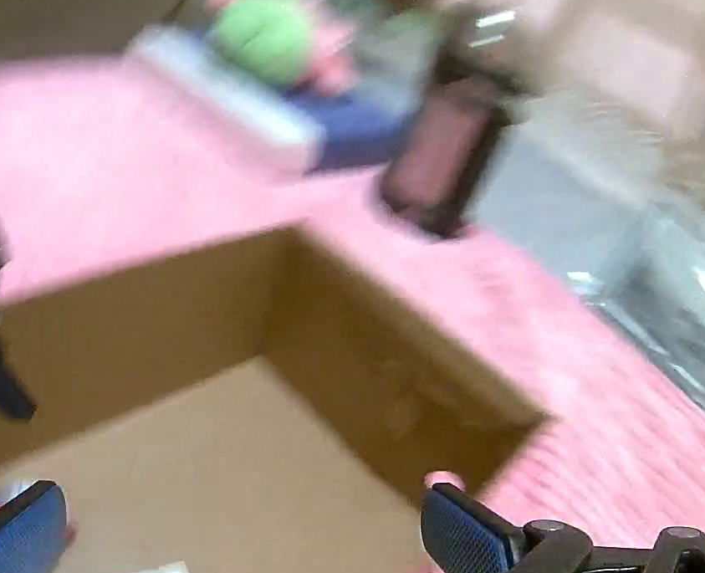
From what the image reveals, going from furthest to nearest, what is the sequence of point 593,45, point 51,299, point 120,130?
point 593,45 > point 120,130 > point 51,299

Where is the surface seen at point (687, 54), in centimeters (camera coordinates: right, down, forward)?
(110.5, -74.8, 172.3)

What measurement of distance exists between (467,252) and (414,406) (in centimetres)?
38.0

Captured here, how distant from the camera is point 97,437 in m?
0.353

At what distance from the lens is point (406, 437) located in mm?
385

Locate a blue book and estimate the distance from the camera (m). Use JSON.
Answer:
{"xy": [331, 123], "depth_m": 0.773}

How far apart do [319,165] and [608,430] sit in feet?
1.509

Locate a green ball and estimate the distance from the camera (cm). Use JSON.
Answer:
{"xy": [261, 34], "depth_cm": 76.8}

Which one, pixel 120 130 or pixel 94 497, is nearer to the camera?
pixel 94 497

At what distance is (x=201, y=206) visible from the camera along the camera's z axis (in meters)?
0.602

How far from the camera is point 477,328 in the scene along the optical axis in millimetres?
596

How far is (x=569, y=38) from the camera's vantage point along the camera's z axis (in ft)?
6.392

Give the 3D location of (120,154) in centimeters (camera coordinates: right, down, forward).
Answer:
(-24.2, -14.4, 62.7)

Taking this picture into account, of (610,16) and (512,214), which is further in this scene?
(610,16)

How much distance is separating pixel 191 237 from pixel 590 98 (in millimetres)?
1800

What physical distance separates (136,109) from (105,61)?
175mm

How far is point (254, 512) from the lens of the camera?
0.350 m

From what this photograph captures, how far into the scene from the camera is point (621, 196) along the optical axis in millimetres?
1288

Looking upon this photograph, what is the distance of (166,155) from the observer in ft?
2.162
